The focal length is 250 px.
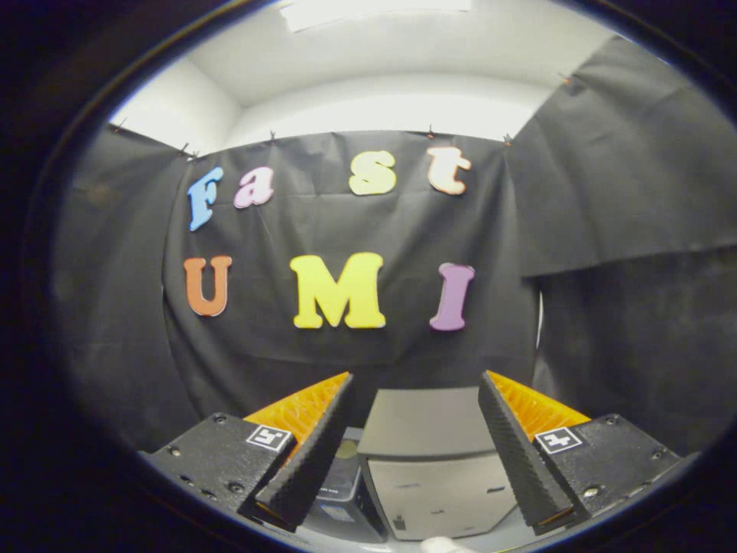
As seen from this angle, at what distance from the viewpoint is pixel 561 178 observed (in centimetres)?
52.9

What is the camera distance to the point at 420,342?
35.71 inches

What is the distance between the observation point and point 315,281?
0.927m

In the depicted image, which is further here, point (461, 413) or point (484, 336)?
point (484, 336)

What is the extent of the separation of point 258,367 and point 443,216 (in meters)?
1.067

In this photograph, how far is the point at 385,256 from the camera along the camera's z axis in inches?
35.74

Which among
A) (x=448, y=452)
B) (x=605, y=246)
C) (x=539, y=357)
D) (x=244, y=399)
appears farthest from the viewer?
(x=244, y=399)

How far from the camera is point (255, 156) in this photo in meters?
1.022

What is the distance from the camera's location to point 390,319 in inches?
35.77

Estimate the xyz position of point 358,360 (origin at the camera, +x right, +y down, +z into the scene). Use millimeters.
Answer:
(-53, 372, 917)

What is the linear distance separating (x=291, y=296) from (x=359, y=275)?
0.289 meters

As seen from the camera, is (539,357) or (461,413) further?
(539,357)

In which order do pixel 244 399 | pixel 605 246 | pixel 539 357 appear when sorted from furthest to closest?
1. pixel 244 399
2. pixel 539 357
3. pixel 605 246

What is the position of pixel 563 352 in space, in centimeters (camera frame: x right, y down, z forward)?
(65.5, 30.9, 61.6)

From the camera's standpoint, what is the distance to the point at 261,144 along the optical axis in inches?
40.46

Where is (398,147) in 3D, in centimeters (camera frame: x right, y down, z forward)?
(10.1, -64.8, 94.6)

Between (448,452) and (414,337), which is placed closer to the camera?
(448,452)

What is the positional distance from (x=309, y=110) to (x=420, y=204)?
951mm

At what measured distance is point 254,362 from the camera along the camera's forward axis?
3.100ft

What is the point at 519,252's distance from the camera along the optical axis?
0.823m

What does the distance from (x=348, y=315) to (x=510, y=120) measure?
137.5 cm

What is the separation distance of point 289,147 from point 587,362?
156.4 cm

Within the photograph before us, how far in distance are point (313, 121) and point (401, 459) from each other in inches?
59.54
